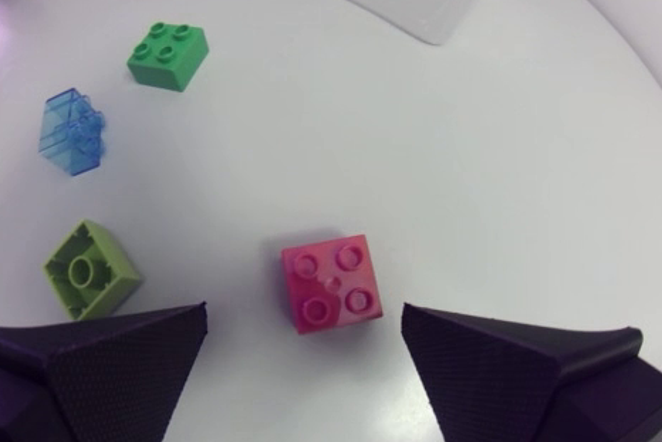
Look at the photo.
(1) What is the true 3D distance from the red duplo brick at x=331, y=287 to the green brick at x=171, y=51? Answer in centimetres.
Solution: 13.5 cm.
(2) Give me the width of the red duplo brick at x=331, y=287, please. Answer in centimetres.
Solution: 3.1 cm.
